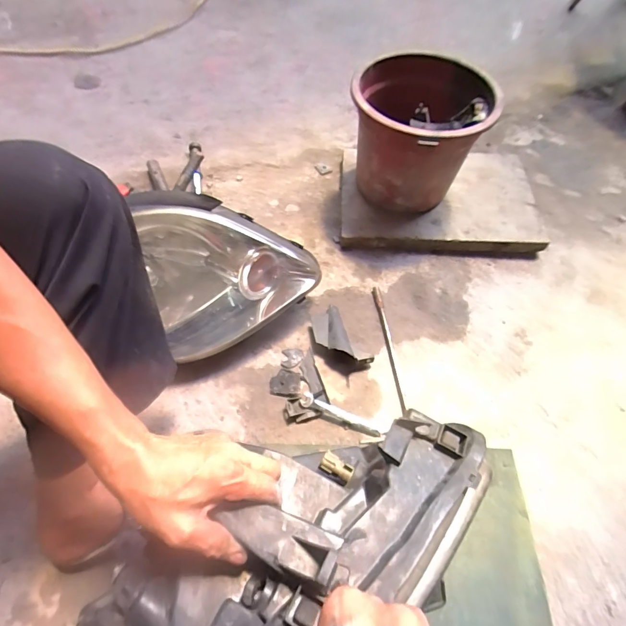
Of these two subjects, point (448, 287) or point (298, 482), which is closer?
point (298, 482)

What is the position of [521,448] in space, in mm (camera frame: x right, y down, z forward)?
(338, 219, 612)

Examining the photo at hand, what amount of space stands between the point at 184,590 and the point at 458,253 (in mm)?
744

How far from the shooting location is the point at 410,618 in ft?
0.581

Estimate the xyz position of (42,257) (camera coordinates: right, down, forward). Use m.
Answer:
(-0.227, -0.046, 0.316)

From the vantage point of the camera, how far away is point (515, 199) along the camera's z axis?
0.872 m

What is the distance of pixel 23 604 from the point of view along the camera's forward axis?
0.480m

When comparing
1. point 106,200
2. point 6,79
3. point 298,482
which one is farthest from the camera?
point 6,79

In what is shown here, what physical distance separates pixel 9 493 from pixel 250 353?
39.6 cm

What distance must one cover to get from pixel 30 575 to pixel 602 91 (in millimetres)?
1802

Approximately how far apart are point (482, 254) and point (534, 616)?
631mm

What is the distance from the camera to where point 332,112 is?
3.251ft

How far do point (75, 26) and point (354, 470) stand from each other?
1201mm

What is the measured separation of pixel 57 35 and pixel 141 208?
78.6cm

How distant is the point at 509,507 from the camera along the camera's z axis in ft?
1.754

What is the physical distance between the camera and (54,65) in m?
0.903

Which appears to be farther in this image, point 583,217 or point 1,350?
point 583,217

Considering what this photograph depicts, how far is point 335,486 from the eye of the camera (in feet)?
1.307

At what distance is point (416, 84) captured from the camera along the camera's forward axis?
793 millimetres

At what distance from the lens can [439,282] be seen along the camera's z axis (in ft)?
2.537

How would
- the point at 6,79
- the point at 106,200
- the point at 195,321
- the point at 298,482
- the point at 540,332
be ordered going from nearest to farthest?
the point at 106,200
the point at 298,482
the point at 195,321
the point at 540,332
the point at 6,79

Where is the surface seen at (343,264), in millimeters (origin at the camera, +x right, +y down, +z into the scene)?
(62, -101, 782)

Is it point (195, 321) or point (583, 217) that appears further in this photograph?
point (583, 217)
